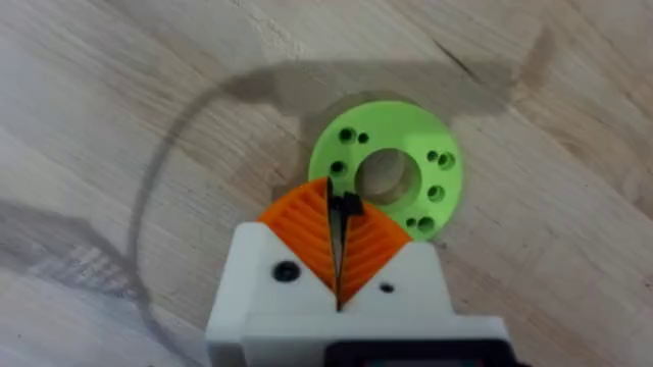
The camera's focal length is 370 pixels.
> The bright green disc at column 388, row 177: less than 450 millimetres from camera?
Yep
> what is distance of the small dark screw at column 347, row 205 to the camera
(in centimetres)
19.0 centimetres
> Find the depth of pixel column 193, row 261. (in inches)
9.0 inches
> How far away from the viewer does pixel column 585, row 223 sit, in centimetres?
24.2 centimetres
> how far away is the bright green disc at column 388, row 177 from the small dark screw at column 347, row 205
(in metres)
0.045 metres
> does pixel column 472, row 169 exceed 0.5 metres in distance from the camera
Nope
